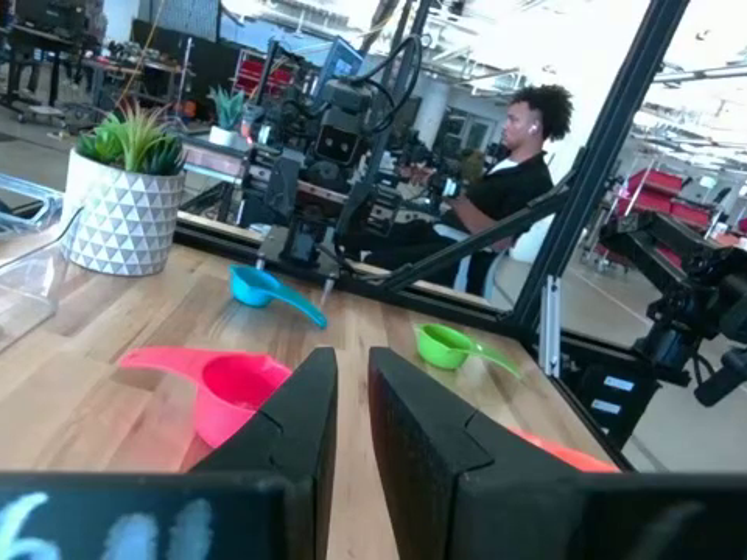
the red cup near x=237, y=378 left/right of gripper: left
gripper-frame vertical shift to the red cup near x=237, y=378: down 151 millimetres
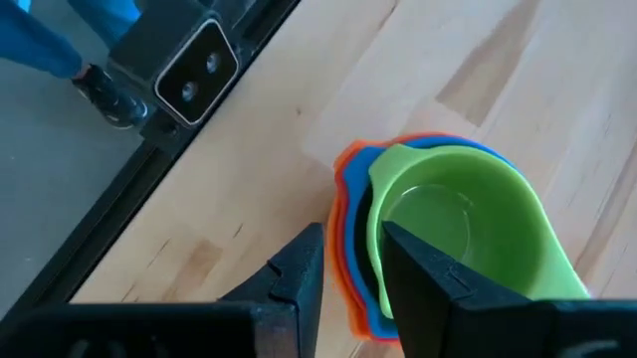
the green cup near x=452, y=193 left/right of gripper: right
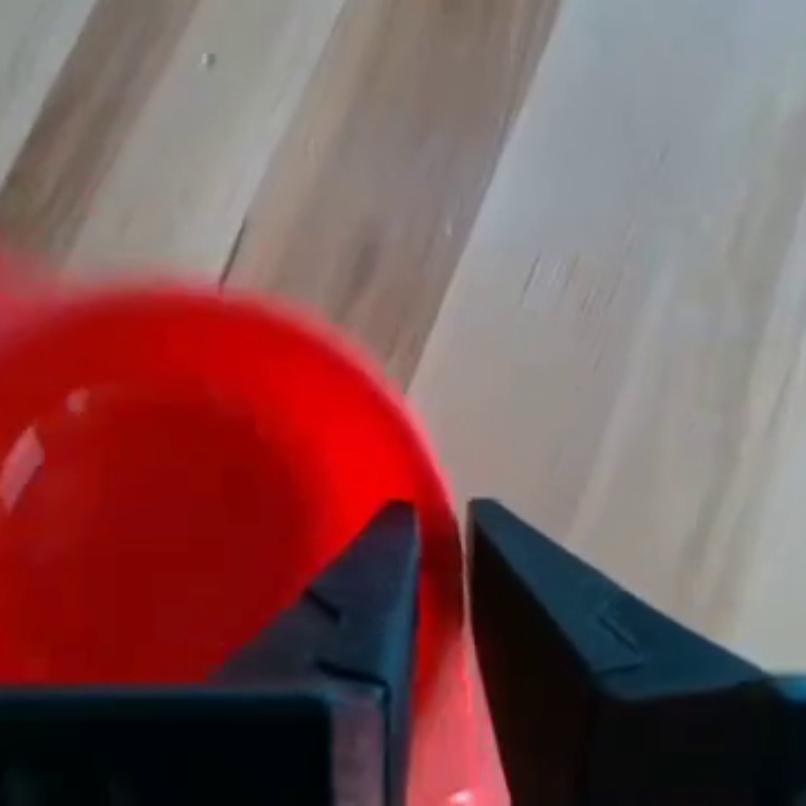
the red cup near x=130, y=448 left/right of gripper: left
